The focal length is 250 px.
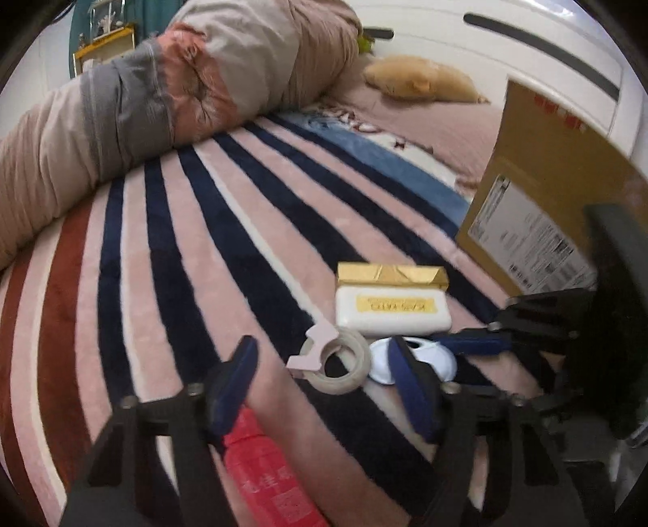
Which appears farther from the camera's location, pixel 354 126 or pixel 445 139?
pixel 354 126

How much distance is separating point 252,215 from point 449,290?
20.0 centimetres

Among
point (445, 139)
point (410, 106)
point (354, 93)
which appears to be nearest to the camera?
point (445, 139)

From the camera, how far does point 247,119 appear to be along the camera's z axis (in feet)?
1.365

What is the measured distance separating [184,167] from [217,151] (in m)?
0.064

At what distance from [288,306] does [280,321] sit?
0.045 feet

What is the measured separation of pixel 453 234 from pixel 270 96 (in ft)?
1.421

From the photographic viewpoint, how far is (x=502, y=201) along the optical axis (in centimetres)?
16.1

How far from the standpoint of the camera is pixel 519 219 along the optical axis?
15.3 cm

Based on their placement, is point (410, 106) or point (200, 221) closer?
point (200, 221)

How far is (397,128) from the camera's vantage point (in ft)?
1.280

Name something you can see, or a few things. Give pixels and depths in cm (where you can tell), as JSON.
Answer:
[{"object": "cardboard box", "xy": [559, 195]}, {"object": "red bottle", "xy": [263, 478], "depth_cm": 8.3}, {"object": "white headboard", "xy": [527, 45]}, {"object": "tan plush toy", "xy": [421, 79], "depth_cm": 32.6}, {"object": "tape roll", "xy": [338, 361], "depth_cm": 15.2}]

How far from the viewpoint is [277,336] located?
6.32 inches

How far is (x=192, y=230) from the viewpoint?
0.223 metres

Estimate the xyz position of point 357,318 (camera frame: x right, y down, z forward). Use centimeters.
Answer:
(2.2, 2.9, 15.7)

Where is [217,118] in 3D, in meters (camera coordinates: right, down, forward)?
(-0.194, -0.285, 0.360)

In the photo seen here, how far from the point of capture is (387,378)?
0.138 m

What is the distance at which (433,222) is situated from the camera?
0.248 m
